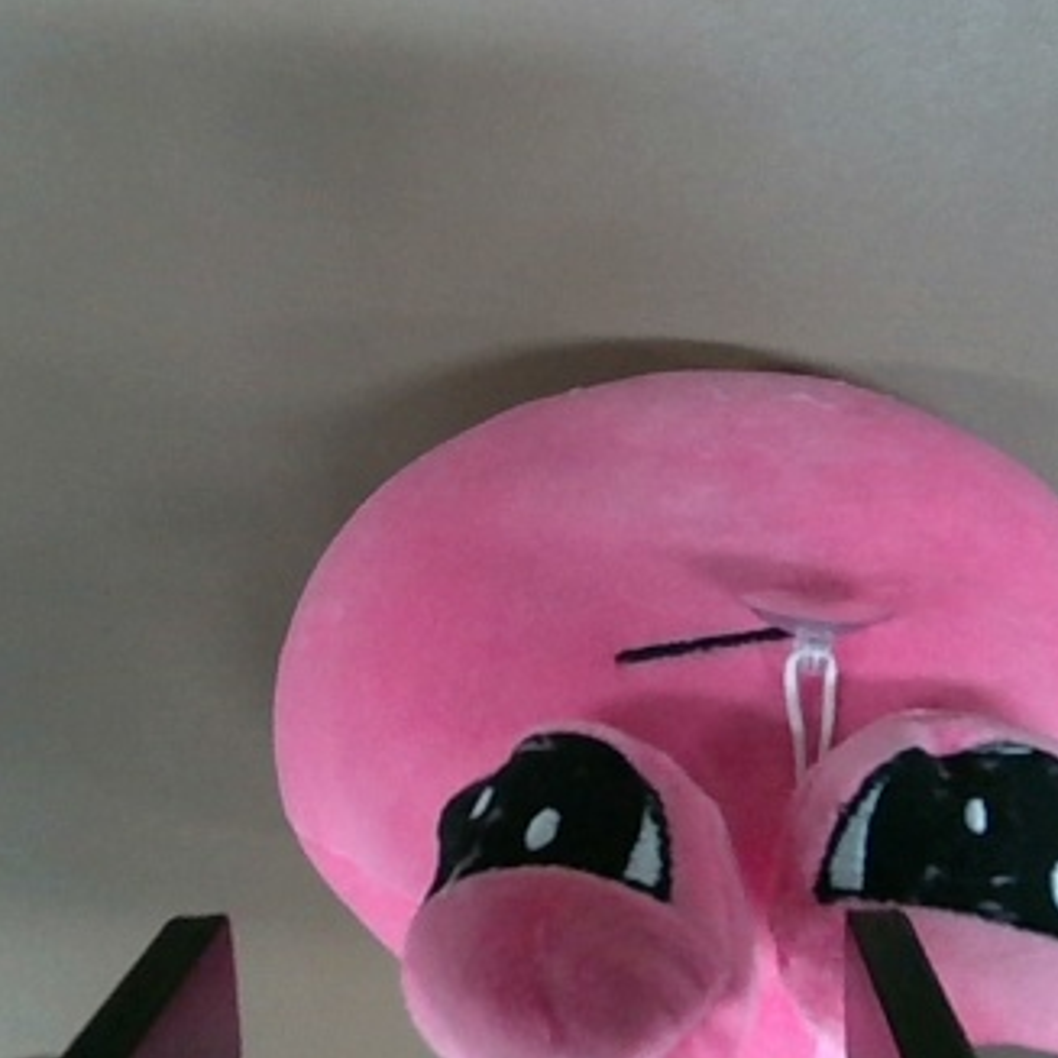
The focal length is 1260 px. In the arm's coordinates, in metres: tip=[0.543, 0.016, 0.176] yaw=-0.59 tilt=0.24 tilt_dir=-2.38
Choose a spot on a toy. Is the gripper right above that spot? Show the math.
Toy: at (690, 668)
Going straight down, the gripper lands at: (540, 952)
Gap right in the image ~ 0.020 m
Gap up in the image ~ 0.016 m
Image right, in the arm's axes = (cos(yaw), sin(yaw)) = (cos(-0.59), sin(-0.59)) = (0.831, -0.556)
Image up, in the arm's axes = (-sin(yaw), cos(yaw)) = (0.556, 0.831)
Move = gap right * image right + gap up * image up = 0.020 * (0.831, -0.556) + 0.016 * (0.556, 0.831) = (0.026, 0.002) m
Goal = tip + move = (0.543, 0.016) + (0.026, 0.002) = (0.569, 0.018) m
Distance to move = sqrt(0.026**2 + 0.002**2) = 0.026 m
Lined up (within 0.02 m)? 0.026 >= 0.02, so no
